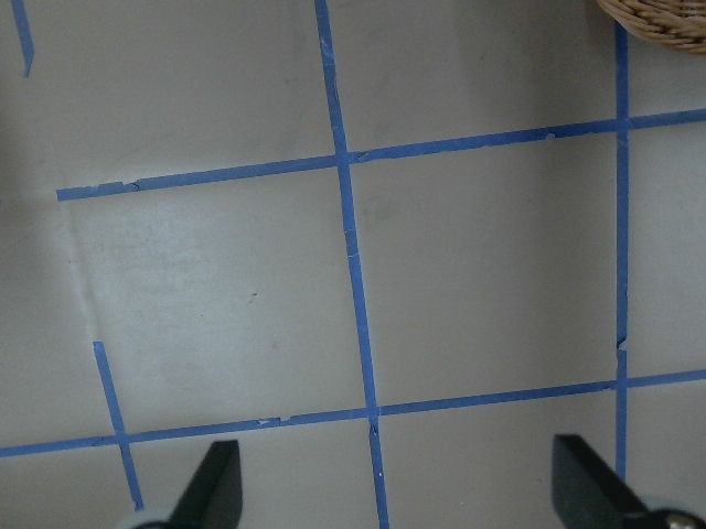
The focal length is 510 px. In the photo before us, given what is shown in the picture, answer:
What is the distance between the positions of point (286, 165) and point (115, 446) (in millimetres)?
322

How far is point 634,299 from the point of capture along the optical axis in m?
0.463

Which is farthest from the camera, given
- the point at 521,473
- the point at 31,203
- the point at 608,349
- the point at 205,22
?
the point at 521,473

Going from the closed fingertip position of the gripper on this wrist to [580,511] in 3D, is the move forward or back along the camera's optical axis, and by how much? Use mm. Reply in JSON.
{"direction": "back", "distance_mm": 34}

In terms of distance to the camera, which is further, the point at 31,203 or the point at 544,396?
the point at 544,396

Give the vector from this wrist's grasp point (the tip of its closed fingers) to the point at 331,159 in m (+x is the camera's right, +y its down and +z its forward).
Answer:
(-0.032, -0.147, 0.273)

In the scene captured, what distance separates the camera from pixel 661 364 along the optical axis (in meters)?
0.478

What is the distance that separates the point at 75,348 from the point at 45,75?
24.1 cm

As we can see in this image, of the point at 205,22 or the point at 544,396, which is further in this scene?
the point at 544,396

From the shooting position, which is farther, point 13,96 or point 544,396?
point 544,396

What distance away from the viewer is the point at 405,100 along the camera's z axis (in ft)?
1.385

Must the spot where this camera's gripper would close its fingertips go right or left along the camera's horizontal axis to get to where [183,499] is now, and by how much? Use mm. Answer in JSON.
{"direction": "left", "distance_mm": 50}

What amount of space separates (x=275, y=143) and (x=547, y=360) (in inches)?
12.40

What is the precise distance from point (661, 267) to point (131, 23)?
1.619 feet

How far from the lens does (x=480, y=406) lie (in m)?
0.488

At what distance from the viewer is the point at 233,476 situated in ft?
0.453

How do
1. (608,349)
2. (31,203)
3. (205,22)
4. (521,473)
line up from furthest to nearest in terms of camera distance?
(521,473), (608,349), (31,203), (205,22)

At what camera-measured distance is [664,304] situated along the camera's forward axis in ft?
1.522

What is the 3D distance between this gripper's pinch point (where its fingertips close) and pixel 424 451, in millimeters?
366

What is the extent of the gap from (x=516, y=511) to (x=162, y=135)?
0.491 m

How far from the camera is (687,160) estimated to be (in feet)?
1.422

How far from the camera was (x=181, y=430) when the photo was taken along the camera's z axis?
0.495 metres

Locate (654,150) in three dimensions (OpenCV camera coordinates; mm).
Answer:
(252, -96, 431)

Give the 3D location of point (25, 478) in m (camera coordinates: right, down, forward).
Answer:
(-0.329, 0.215, 0.509)

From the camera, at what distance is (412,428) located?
49.4 cm

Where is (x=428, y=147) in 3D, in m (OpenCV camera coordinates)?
(0.061, -0.099, 0.431)

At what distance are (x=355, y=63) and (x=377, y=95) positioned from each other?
0.100 ft
